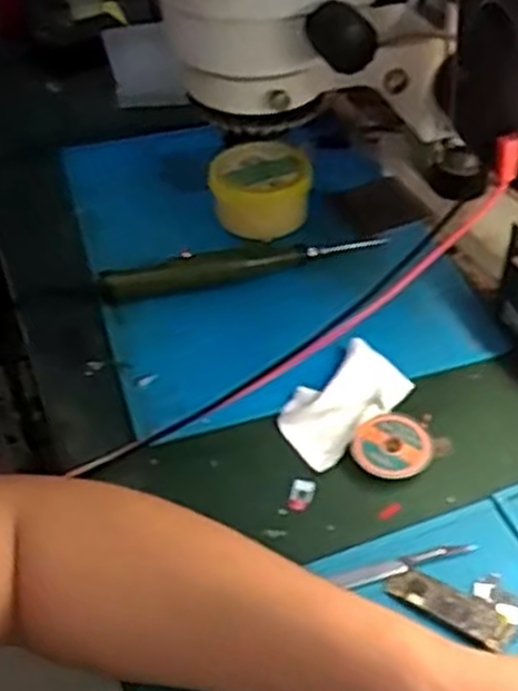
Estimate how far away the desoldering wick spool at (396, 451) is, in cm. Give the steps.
Edge pixels: (349, 446), (434, 446)
Physical size across the line of sight ≈ 4.9 cm
Size in pixels = 434 - 349 = 85 px
Focal length ≈ 840 px
Depth = focal length × physical size / size in pixels = 840 × 4.9 / 85 = 48.4 cm
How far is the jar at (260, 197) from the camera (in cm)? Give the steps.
Edge pixels: (207, 183), (312, 183)
Physical size across the line of sight ≈ 8.1 cm
Size in pixels = 312 - 207 = 105 px
Depth = focal length × physical size / size in pixels = 840 × 8.1 / 105 = 64.8 cm
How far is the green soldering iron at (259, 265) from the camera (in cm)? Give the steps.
Edge pixels: (96, 289), (387, 239)
Physical size across the line of sight ≈ 21.3 cm
Size in pixels = √((387 - 96)² + (289 - 239)²) = 295 px
Depth = focal length × physical size / size in pixels = 840 × 21.3 / 295 = 60.7 cm
